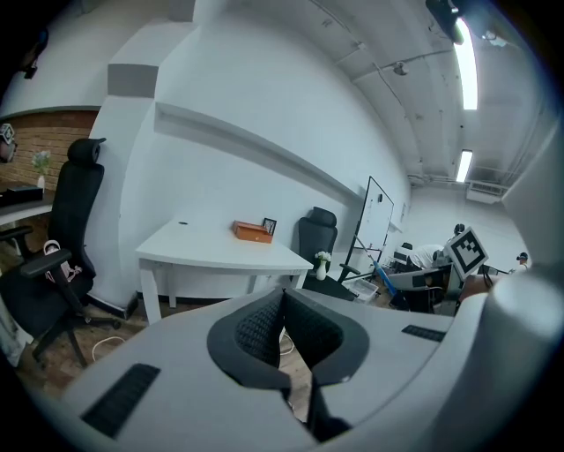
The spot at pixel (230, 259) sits 517 millimeters from the camera.
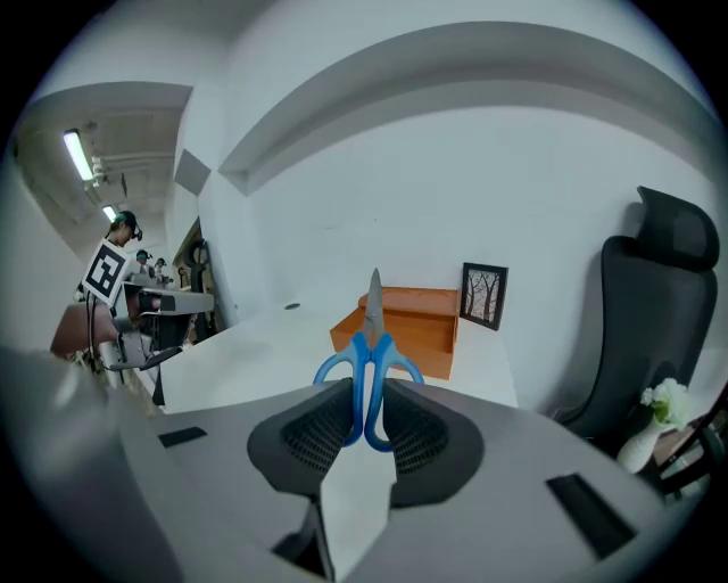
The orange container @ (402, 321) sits 415 millimeters from the camera.
